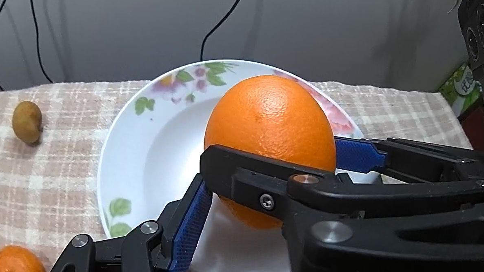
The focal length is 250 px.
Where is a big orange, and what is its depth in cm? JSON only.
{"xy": [271, 117], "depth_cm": 10.1}
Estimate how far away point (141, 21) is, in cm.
28.6
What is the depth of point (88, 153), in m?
0.138
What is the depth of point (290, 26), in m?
0.371
